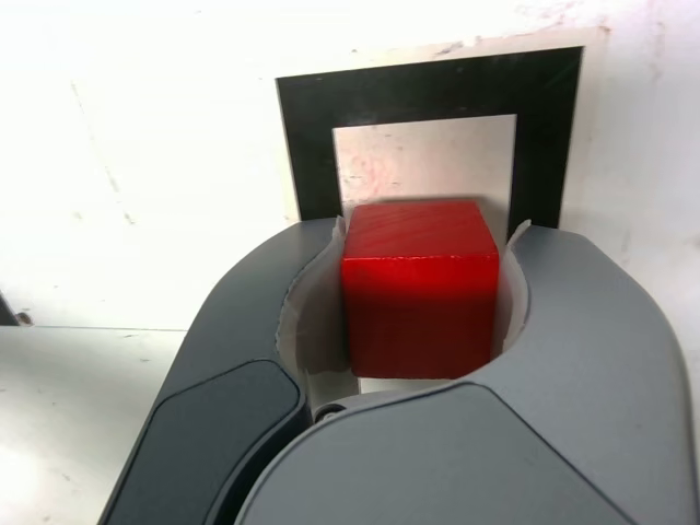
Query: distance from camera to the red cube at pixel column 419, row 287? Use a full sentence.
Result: The red cube at pixel column 419, row 287 sits 11.4cm from the camera.
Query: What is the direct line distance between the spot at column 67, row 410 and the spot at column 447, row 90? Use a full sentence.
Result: The segment joining the spot at column 67, row 410 and the spot at column 447, row 90 has a length of 28.4cm.
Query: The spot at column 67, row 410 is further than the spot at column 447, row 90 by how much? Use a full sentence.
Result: Along the depth axis, the spot at column 67, row 410 lies beyond the spot at column 447, row 90 by 12.5cm.
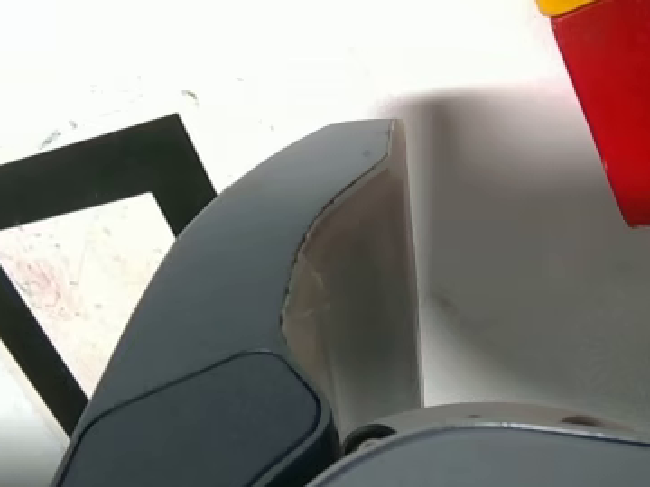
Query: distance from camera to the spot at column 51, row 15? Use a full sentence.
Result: The spot at column 51, row 15 sits 17.3cm from the camera.
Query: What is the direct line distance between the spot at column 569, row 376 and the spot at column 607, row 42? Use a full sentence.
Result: The segment joining the spot at column 569, row 376 and the spot at column 607, row 42 has a length of 11.0cm.
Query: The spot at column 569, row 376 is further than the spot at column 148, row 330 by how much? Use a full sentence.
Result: Along the depth axis, the spot at column 569, row 376 lies beyond the spot at column 148, row 330 by 10.5cm.
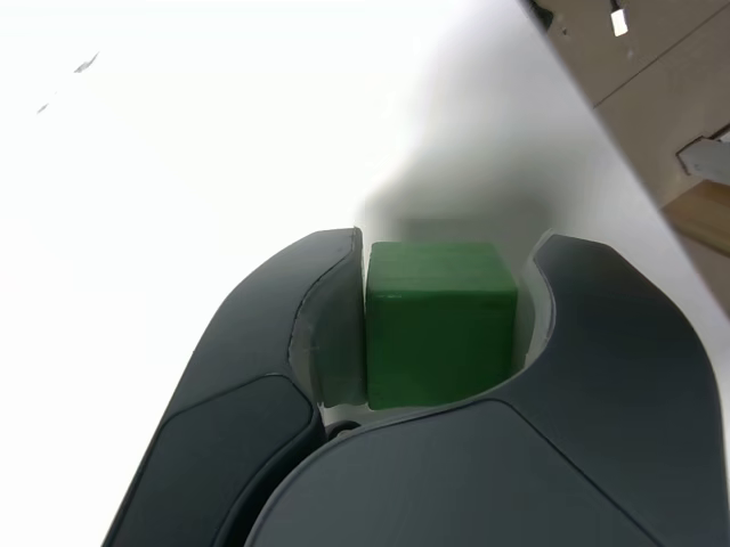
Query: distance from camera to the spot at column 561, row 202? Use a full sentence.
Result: The spot at column 561, row 202 sits 19.1cm from the camera.
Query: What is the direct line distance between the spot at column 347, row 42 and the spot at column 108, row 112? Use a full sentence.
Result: The segment joining the spot at column 347, row 42 and the spot at column 108, row 112 has a length of 10.1cm.
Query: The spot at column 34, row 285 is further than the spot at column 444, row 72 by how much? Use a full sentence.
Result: Along the depth axis, the spot at column 34, row 285 lies beyond the spot at column 444, row 72 by 4.3cm.
